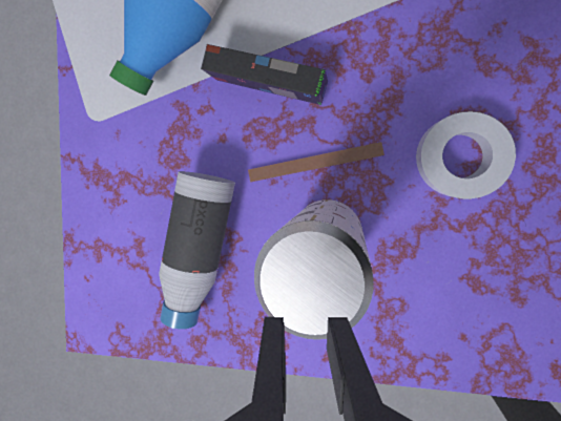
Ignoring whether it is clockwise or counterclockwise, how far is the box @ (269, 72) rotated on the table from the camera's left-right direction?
About 15 deg.
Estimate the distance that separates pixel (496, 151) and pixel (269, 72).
About 6.5 inches.
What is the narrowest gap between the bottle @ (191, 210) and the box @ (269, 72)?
About 3.0 inches.
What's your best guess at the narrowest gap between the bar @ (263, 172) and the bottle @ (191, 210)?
About 0.5 inches.
